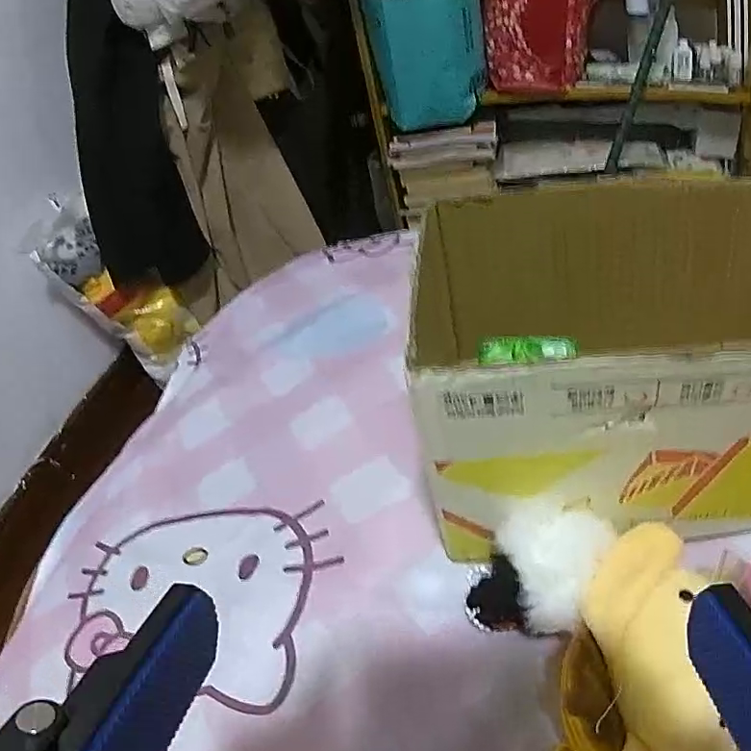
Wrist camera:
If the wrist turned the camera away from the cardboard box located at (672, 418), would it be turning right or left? left
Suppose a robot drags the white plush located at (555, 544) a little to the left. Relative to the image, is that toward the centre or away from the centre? toward the centre
